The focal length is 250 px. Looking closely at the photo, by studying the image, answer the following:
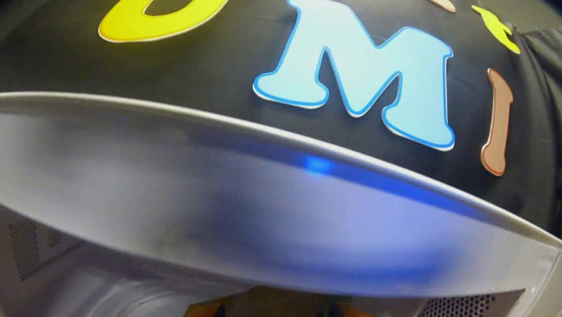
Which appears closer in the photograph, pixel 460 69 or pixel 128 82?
pixel 128 82

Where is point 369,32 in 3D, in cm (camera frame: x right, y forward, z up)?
(15.5, 38.3, 27.2)

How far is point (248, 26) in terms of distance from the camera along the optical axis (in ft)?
1.208

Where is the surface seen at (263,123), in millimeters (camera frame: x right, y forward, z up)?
(-25, 357, 59)

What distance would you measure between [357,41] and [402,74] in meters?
0.098

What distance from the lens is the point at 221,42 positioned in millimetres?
361

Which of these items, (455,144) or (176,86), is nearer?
(176,86)

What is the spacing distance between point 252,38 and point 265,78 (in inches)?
3.60

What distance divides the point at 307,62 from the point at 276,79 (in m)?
0.060

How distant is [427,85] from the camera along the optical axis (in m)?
0.376

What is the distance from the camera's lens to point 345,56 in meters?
0.372

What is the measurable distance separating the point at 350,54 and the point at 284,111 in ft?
0.542

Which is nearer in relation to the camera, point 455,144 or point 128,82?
point 128,82

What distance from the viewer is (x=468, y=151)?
0.391 m

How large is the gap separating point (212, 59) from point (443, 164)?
0.428m

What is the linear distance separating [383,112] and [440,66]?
0.646 feet

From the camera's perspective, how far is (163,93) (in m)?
0.350

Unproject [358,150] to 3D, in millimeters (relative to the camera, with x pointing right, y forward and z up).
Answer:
(114, 363, 18)

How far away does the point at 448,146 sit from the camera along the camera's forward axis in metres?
0.365

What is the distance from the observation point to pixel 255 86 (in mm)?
360

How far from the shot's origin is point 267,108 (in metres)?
0.359
